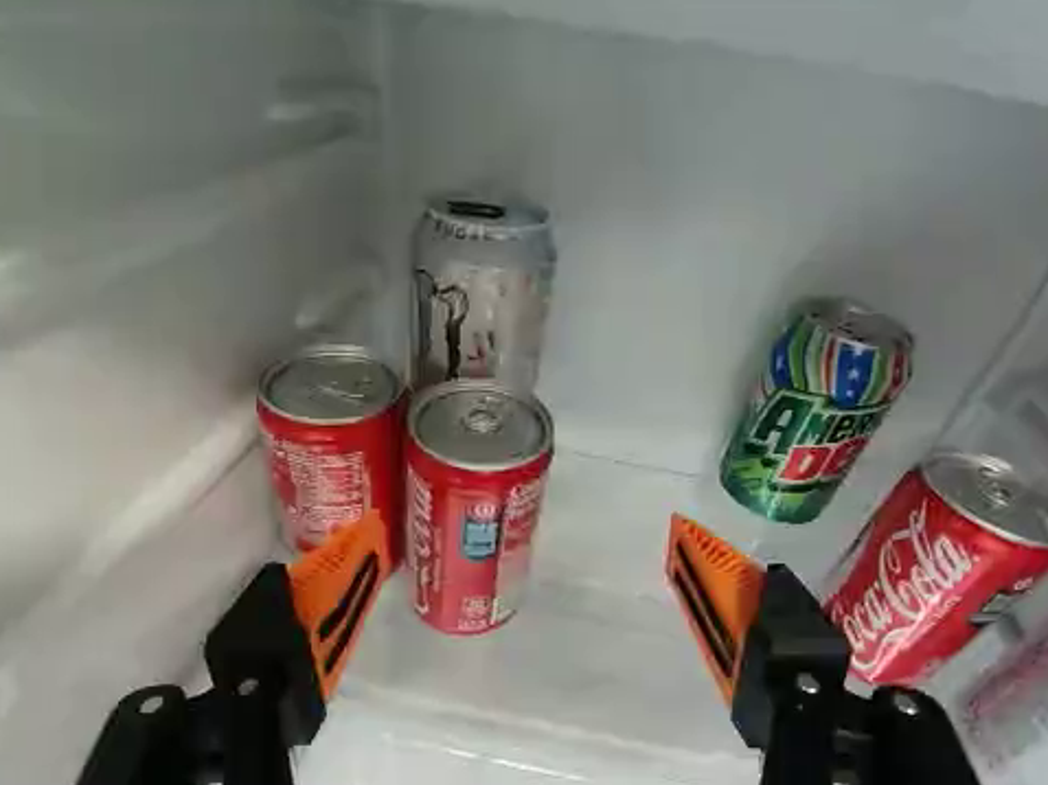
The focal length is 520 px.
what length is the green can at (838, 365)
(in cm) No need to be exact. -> It's about 13 cm long.
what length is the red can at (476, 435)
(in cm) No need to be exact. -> It's about 11 cm long.
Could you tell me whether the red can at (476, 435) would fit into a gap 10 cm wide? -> Yes
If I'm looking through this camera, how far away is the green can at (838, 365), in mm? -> I'd say 255 mm.
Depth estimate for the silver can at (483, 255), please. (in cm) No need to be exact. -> That's 21 cm.
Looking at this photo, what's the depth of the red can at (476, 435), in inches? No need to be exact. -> The red can at (476, 435) sits about 8 in away.
